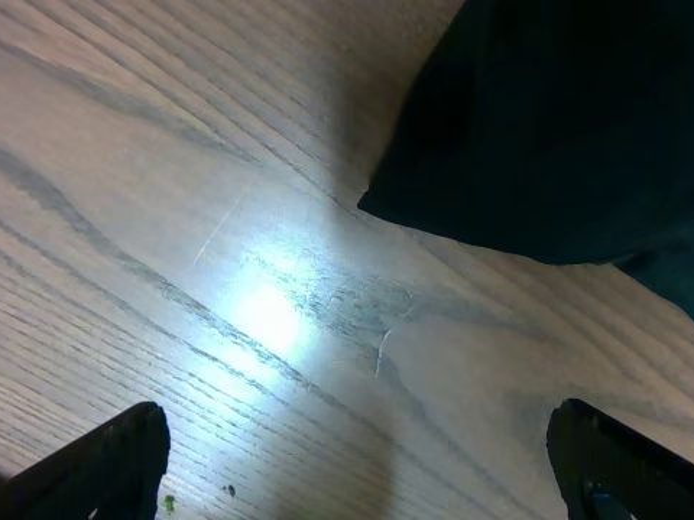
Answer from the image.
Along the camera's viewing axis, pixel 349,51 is seventeen centimetres out.
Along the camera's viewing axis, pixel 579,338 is twenty centimetres out.
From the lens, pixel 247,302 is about twenty centimetres away.
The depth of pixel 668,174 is eighteen centimetres.
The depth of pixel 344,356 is twenty-one centimetres.
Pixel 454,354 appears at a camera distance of twenty centimetres.
